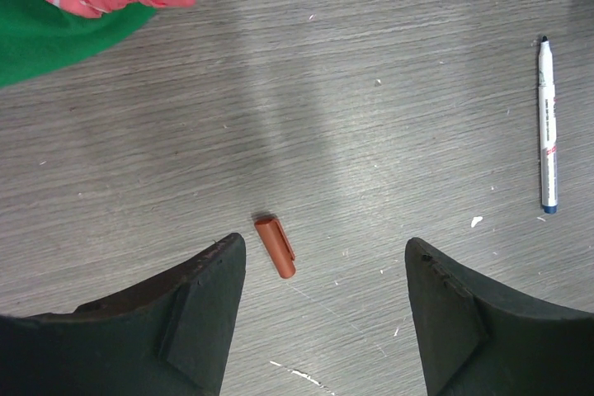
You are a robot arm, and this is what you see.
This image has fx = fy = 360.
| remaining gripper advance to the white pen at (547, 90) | 13.6 centimeters. |
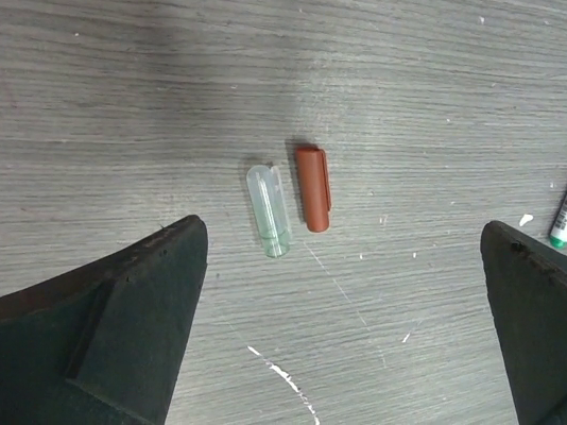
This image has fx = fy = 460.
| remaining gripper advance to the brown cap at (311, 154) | 5.5 centimeters. |
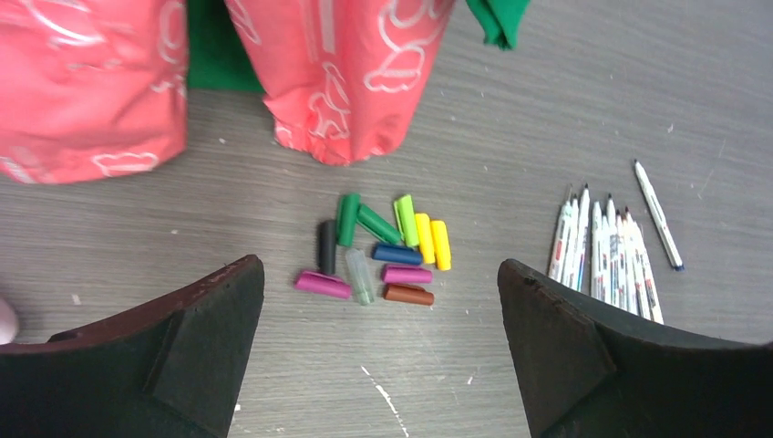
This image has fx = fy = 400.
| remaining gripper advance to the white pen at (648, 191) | 21.5 centimeters. |
